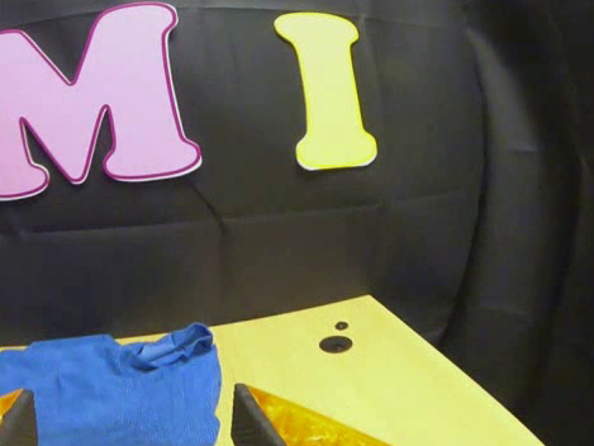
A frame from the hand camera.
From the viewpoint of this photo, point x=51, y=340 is 61.3 centimeters away.
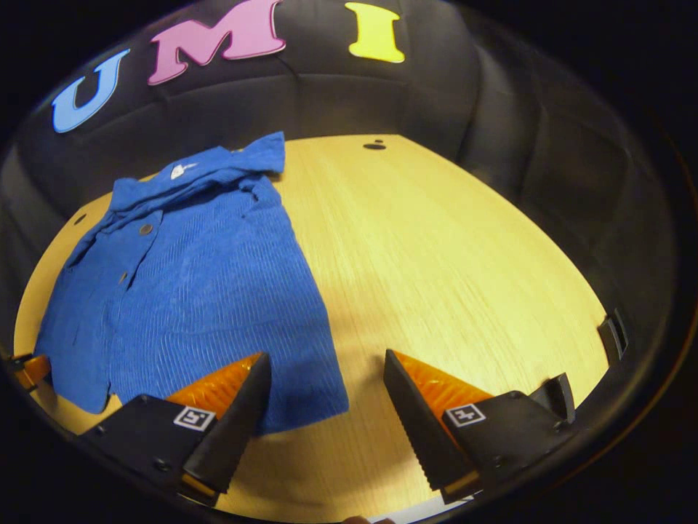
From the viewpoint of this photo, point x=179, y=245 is 22.4 centimeters away.
